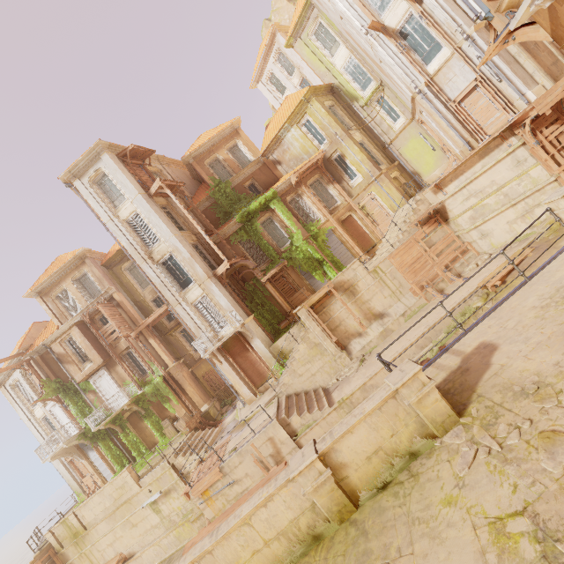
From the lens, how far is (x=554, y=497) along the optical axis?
10.2ft

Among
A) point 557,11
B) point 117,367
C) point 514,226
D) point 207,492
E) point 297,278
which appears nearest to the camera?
point 557,11

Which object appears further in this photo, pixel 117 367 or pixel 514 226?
pixel 117 367

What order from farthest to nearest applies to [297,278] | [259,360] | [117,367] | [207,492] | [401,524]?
[117,367]
[297,278]
[259,360]
[207,492]
[401,524]

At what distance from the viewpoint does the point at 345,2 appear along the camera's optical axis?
16.2 meters

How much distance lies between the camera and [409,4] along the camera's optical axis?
1481cm

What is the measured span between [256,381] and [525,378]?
1660 cm

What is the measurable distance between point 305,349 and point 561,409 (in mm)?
13227

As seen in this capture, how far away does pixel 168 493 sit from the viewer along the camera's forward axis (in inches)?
673

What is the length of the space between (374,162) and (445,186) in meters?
7.32

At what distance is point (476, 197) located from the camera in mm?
15031

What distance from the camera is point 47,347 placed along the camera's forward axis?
2333 centimetres

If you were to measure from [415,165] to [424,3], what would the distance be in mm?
9985

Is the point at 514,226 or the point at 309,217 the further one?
the point at 309,217

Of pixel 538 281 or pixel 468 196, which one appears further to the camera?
pixel 468 196

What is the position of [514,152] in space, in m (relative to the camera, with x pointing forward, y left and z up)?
(13.32, -10.97, 6.14)

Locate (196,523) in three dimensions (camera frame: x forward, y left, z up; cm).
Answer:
(1599, 487, -1367)

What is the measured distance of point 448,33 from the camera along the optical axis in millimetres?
14352

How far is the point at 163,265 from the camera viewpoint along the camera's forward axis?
66.1 feet

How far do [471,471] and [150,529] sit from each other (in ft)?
70.0

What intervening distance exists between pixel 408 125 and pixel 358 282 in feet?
45.0

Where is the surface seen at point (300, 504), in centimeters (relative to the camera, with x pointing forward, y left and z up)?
(498, -33, -393)

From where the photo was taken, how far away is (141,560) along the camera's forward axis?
17.4 meters
